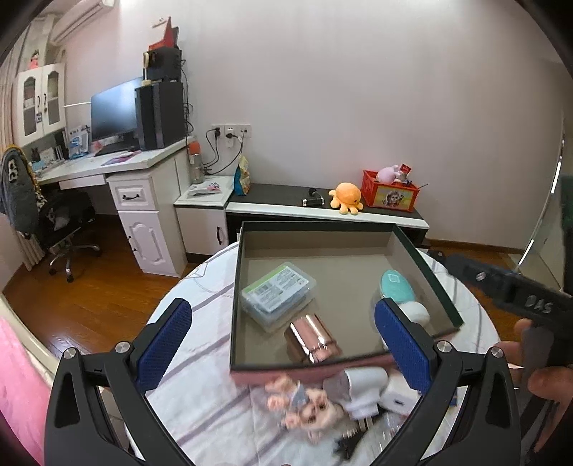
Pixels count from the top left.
the spot at pixel (161, 264) distance to camera - 1.17 m
the spot at pixel (236, 175) range from camera - 1.20 m
the spot at pixel (275, 169) z-depth - 1.36 m
sensor-to-spot at pixel (284, 160) distance - 1.33 m
the spot at pixel (236, 175) to the spot at pixel (195, 102) dist - 0.57 m
lens-to-spot at pixel (457, 165) distance - 1.21 m
